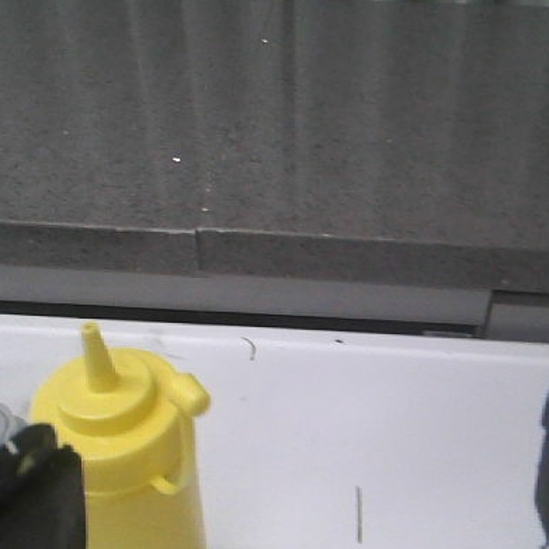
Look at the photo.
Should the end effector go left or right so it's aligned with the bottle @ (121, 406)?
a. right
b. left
b.

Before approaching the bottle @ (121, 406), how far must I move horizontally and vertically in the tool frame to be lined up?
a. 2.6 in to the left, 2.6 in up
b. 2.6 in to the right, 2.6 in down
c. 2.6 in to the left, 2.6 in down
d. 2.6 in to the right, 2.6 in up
c.

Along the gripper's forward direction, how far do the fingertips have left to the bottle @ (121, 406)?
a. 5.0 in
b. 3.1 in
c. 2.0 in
a.

